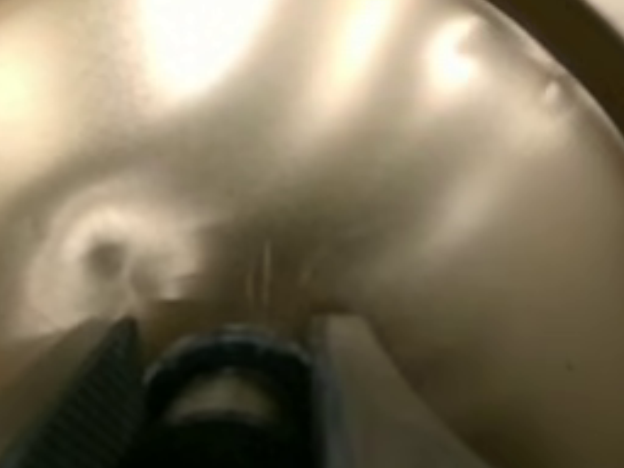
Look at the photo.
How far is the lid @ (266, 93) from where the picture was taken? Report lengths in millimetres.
140 millimetres

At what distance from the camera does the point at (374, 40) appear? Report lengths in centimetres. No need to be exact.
14 centimetres

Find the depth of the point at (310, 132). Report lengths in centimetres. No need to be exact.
14 centimetres

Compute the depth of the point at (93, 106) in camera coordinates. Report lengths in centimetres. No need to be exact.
14 centimetres

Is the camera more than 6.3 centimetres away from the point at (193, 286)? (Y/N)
Y

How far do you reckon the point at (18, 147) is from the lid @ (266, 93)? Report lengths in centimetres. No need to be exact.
4 centimetres

